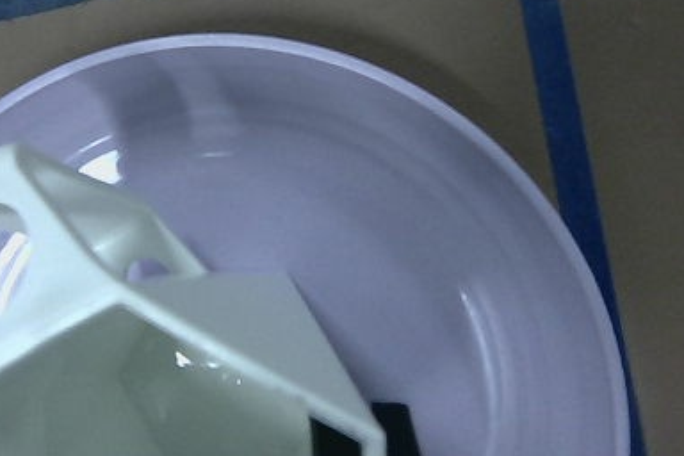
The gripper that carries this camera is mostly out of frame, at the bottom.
how much further does the gripper need to advance to be level with the cup at column 89, row 412
(1) 1.5 centimetres (2) 2.8 centimetres (3) 0.8 centimetres
Answer: 2
Sideways, where's the cup at column 89, row 412 compared to the fingertips?
(1) left: 6.2 centimetres (2) right: 6.2 centimetres
Answer: 1
